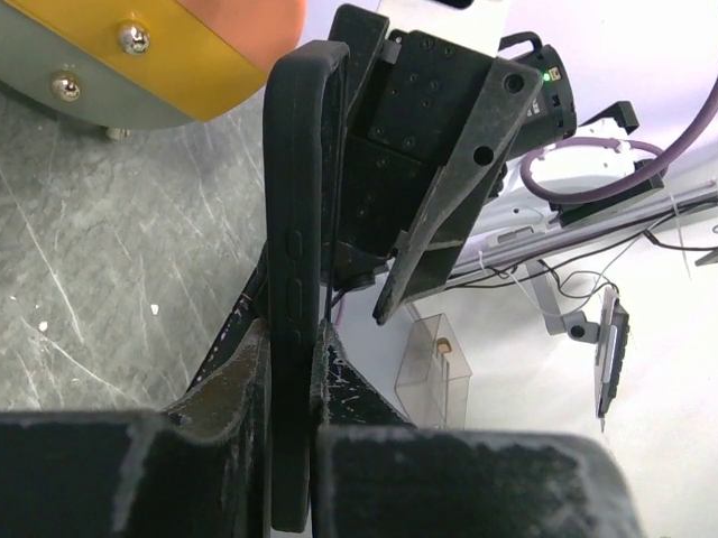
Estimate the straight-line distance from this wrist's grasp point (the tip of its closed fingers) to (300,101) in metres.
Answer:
0.074

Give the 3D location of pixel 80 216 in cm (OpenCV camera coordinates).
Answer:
(-23.9, -4.5, 39.5)

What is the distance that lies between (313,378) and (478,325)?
1.171m

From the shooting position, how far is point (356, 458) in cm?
3.3

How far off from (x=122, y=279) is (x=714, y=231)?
836 millimetres

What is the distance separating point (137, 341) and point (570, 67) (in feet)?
2.252

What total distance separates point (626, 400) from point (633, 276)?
0.559 m

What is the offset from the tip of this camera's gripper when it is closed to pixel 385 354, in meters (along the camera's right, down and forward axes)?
(0.063, 0.131, 0.704)

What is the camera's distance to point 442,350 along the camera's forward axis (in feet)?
3.420

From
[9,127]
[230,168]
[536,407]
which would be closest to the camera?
[9,127]

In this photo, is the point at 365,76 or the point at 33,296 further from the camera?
the point at 33,296

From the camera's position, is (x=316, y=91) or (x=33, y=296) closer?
(x=316, y=91)

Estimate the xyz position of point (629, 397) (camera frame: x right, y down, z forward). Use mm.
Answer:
(707, 337, 1318)

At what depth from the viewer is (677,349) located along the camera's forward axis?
120.2 cm

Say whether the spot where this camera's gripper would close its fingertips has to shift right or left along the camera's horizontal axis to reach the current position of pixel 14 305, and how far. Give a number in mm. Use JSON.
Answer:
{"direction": "left", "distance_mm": 227}

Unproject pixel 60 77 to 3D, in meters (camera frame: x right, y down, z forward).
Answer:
(-0.225, -0.144, 0.346)

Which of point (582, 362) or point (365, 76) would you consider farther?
point (582, 362)

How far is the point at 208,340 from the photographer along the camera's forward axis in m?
0.484

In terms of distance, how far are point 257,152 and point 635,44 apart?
21.52 inches

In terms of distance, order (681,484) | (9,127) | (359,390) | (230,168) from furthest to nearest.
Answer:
1. (681,484)
2. (230,168)
3. (9,127)
4. (359,390)

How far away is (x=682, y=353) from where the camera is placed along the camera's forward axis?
1.207m

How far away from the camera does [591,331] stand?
0.878 meters

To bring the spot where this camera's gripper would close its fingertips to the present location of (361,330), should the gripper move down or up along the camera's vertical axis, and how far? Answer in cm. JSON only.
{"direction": "down", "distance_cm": 8.2}

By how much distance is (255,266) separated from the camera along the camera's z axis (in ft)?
1.950

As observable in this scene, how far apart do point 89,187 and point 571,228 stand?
2.381 feet

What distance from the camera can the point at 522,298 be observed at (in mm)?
1160

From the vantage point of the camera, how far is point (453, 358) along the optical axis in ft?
3.470
